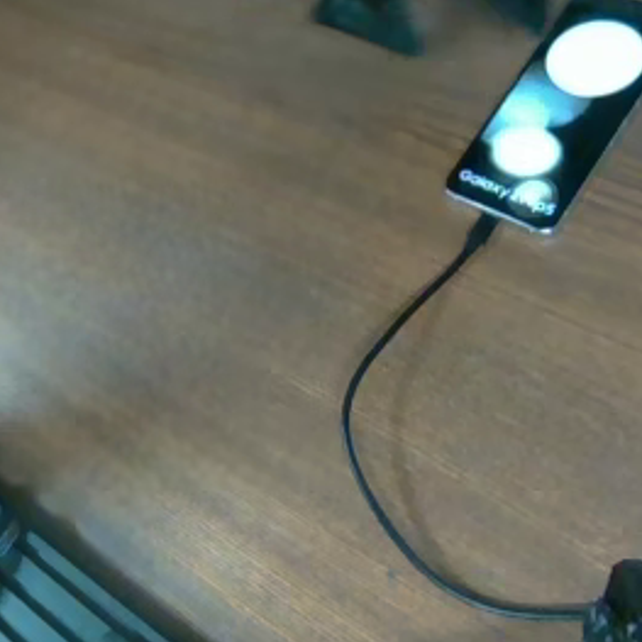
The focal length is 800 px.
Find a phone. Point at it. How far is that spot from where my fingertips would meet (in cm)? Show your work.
Where the fingertips would meet: pixel (222, 594), depth ≈ 9.5 cm
Phone: pixel (599, 59), depth ≈ 47.9 cm
Forward = object depth - fingertip depth = 47.9 - 9.5 = 38.4 cm
Right of the fingertips ≈ 22.8 cm
Down from the fingertips ≈ -18.3 cm
Distance = sqrt(forward^2 + right^2 + down^2) = sqrt(38.4^2 + 22.8^2 + (-18.3)^2) = 48.3 cm
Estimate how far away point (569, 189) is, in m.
0.452
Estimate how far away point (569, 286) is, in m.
0.432
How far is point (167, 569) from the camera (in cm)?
44.6
